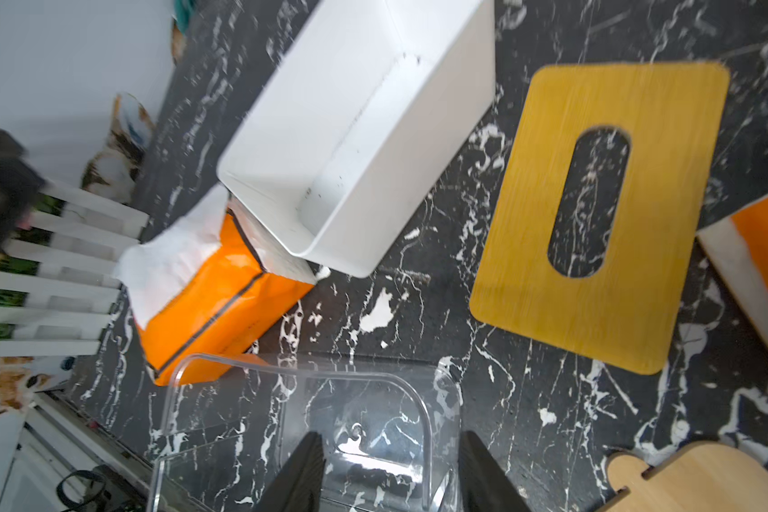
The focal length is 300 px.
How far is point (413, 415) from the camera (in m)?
0.243
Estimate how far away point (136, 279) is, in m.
0.295
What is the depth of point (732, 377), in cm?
18.0
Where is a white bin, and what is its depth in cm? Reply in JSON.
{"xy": [375, 98], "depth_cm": 32.7}
